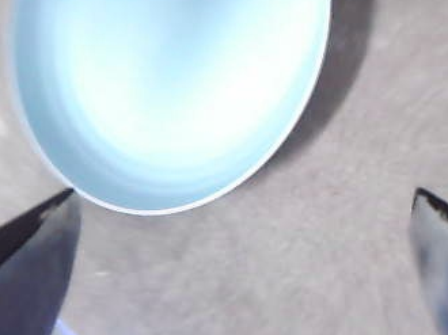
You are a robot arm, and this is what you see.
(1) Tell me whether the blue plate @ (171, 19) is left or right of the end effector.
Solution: Left
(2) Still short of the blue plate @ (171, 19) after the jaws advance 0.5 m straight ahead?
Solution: No
